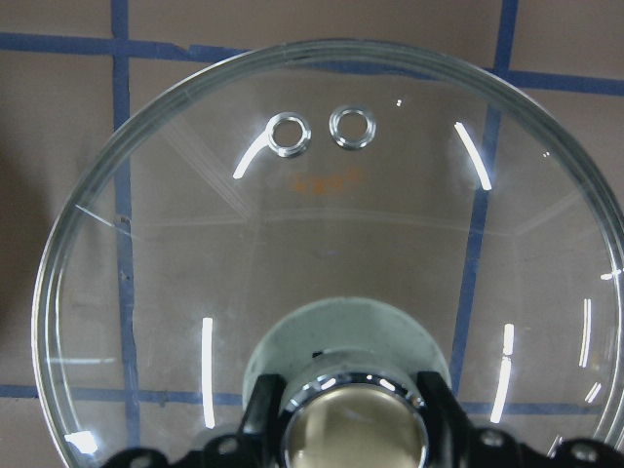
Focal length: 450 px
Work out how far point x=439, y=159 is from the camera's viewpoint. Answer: 0.285 meters or so.
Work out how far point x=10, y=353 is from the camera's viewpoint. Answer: 0.317 meters or so.
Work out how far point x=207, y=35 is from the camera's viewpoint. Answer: 0.274 meters or so.
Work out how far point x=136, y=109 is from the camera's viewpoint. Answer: 0.282 meters or so.
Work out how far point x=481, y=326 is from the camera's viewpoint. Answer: 0.338 meters or so.
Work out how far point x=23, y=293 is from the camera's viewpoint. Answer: 0.308 meters or so.
